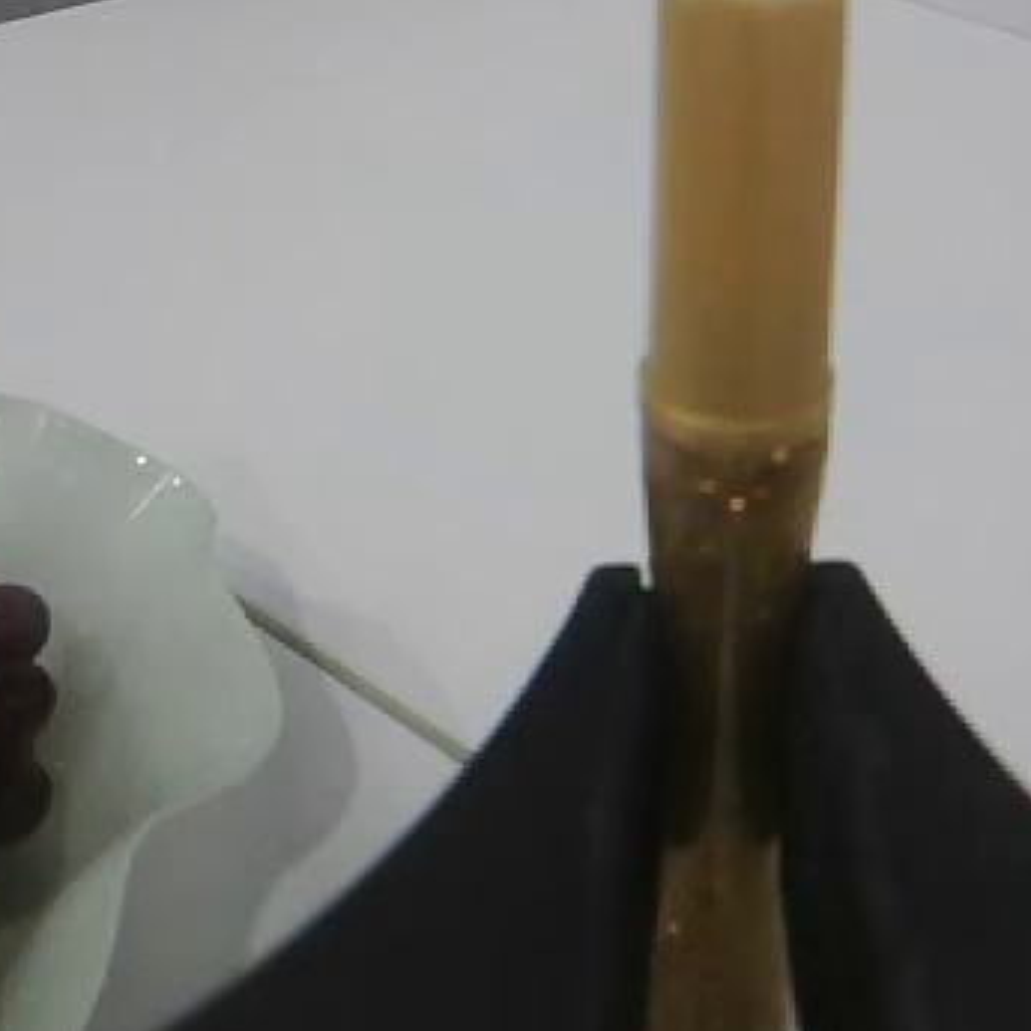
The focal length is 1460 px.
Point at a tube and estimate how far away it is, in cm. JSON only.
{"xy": [739, 237], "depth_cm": 9.5}
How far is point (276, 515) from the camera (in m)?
0.411
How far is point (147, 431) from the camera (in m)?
0.440
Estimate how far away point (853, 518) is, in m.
0.435
